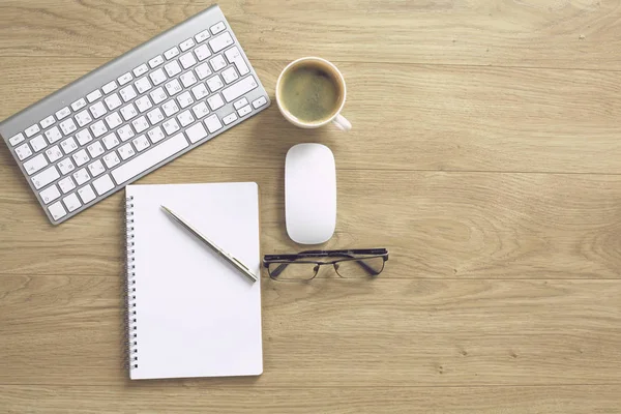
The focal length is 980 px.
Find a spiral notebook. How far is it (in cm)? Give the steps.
Position in the image: (194, 282)
Endpoints: (191, 184), (194, 375)
Apparent size = sqrt((194 - 191)^2 + (375 - 184)^2) = 191 px
Physical size ≈ 21.6 cm
Depth = focal length * physical size / apparent size = 980 * 21.6 / 191 = 110.8 cm
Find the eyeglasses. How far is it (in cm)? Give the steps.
Position in the image: (315, 261)
Endpoints: (263, 266), (387, 259)
Apparent size = sqrt((387 - 263)^2 + (266 - 259)^2) = 124 px
Physical size ≈ 14.2 cm
Depth = focal length * physical size / apparent size = 980 * 14.2 / 124 = 112.2 cm
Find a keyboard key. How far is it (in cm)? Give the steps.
Position in the image: (149, 158)
Endpoints: (114, 179), (185, 139)
Apparent size = sqrt((185 - 114)^2 + (179 - 139)^2) = 81 px
Physical size ≈ 9.3 cm
Depth = focal length * physical size / apparent size = 980 * 9.3 / 81 = 112.5 cm
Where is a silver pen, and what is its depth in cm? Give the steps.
Position in the image: (212, 245)
Endpoints: (161, 206), (256, 279)
Apparent size = sqrt((256 - 161)^2 + (279 - 206)^2) = 120 px
Physical size ≈ 13.4 cm
Depth = focal length * physical size / apparent size = 980 * 13.4 / 120 = 109.4 cm
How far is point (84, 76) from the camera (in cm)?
111.1
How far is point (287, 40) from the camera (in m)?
1.123
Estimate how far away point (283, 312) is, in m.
1.116
